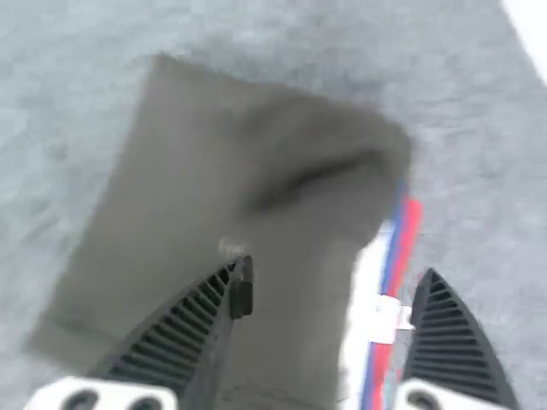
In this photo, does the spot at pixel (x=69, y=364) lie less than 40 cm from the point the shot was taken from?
yes
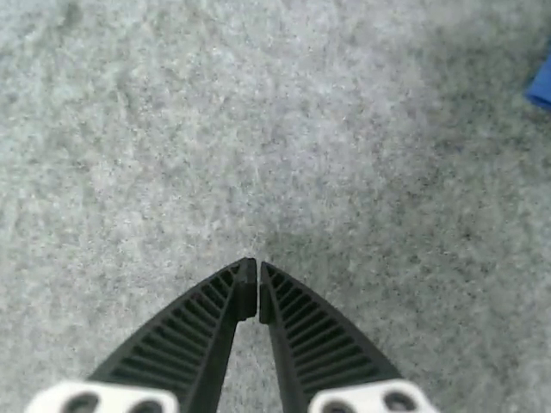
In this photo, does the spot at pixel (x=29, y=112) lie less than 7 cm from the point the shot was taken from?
no
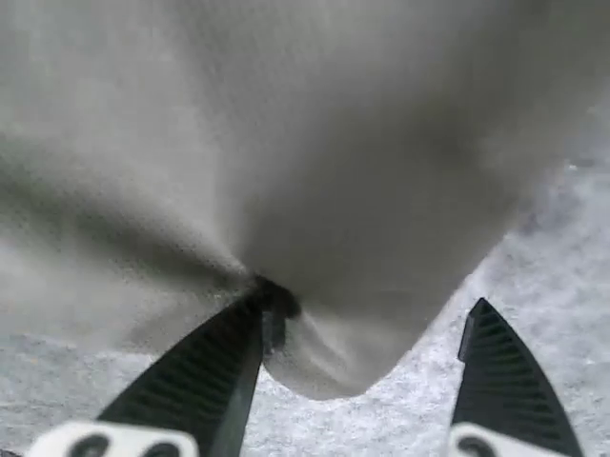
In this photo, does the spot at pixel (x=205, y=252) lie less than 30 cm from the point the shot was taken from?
yes
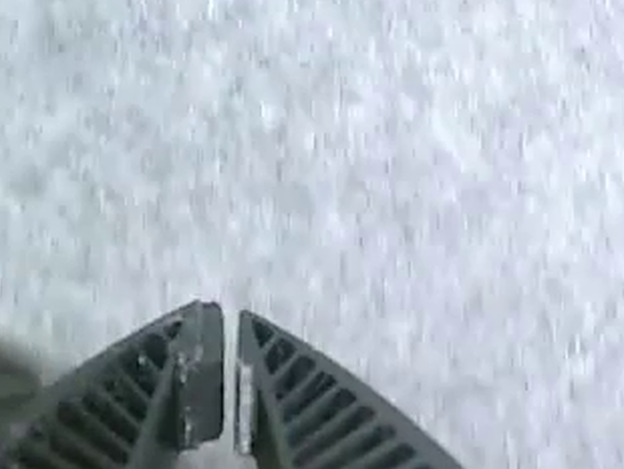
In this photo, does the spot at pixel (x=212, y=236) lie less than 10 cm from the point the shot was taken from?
no
